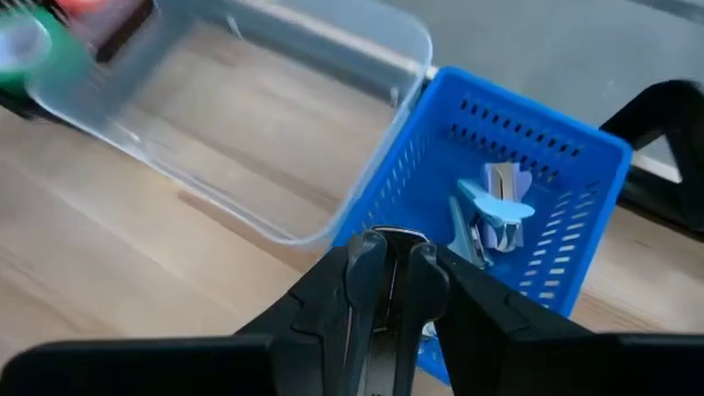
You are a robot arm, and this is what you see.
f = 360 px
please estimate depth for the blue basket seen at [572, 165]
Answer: About 21.3 centimeters.
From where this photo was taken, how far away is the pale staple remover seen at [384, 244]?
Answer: 10.3 centimeters or so.
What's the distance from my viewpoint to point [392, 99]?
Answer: Roughly 26.1 centimeters from the viewpoint.
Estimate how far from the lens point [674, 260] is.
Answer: It's about 22.4 centimeters away.
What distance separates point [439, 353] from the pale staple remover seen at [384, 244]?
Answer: Around 9.6 centimeters.
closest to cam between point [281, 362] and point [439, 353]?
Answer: Should be point [281, 362].
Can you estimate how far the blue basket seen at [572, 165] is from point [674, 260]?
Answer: Roughly 9.4 centimeters.
